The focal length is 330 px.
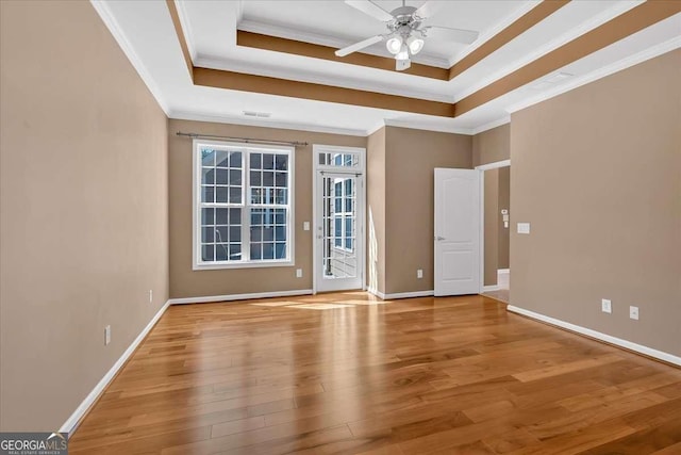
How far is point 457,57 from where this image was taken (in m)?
4.02

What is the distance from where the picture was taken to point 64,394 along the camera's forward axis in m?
1.84

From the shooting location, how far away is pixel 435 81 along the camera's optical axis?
4.29 metres

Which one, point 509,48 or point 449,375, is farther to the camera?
point 509,48

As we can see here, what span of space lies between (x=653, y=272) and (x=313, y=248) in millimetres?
4142

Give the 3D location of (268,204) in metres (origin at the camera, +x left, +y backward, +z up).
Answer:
(1.17, -5.36, 0.38)

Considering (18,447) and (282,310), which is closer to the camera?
(18,447)

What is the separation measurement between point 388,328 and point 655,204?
9.12 feet

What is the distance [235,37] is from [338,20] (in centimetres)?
104

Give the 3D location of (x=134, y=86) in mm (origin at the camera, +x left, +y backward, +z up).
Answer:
(1972, -3154, 1345)

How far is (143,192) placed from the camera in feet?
11.2

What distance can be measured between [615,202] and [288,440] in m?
3.63

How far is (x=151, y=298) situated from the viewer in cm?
378

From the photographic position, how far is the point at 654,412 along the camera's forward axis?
212cm

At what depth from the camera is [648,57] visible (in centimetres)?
295

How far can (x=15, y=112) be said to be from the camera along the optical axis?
4.81ft

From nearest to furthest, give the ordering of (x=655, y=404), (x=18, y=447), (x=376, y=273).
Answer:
(x=18, y=447) < (x=655, y=404) < (x=376, y=273)

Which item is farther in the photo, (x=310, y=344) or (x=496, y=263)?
(x=496, y=263)

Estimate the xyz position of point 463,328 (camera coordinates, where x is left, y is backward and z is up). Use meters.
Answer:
(-1.42, -3.79, -1.16)

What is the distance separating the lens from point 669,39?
276 centimetres

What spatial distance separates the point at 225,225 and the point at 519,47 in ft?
14.6

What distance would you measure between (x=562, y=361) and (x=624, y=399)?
608 millimetres

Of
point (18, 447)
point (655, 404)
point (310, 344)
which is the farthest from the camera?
point (310, 344)
